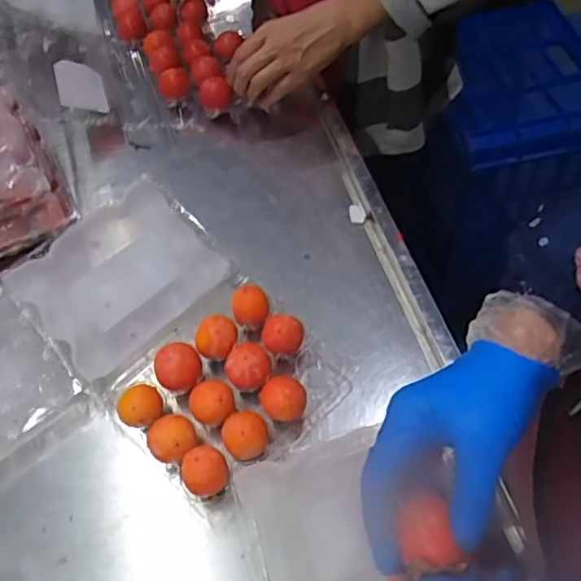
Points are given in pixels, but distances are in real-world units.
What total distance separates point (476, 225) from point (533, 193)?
0.396 feet

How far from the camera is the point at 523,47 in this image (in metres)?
1.230

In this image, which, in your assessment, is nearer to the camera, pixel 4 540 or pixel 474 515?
pixel 474 515

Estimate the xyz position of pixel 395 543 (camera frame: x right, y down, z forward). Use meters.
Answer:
(0.061, 0.147, 0.355)

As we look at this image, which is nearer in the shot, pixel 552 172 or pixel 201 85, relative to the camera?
pixel 201 85

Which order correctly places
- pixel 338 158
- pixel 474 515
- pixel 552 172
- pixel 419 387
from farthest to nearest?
pixel 552 172
pixel 338 158
pixel 419 387
pixel 474 515

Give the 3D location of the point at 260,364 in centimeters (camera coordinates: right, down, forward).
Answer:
(-2.7, 6.7, 55.4)

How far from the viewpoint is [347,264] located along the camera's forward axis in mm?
668

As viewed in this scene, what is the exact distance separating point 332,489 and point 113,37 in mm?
700

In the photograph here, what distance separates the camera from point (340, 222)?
0.695 meters

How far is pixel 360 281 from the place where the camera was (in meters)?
0.648

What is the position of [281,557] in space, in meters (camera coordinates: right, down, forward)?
(-0.007, 0.217, 0.495)

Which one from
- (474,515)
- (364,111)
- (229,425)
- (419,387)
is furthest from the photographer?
(364,111)

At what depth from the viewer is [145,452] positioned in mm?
547

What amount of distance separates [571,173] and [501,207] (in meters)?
0.140

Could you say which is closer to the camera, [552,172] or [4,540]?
[4,540]

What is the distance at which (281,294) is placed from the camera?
0.639 meters

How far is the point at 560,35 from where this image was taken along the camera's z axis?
125.6cm

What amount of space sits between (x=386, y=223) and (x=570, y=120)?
603 mm

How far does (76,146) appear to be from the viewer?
78.7 centimetres

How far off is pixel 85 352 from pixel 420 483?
1.212 feet

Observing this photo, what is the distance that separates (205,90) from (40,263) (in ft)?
1.061

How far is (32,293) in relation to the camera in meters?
0.600
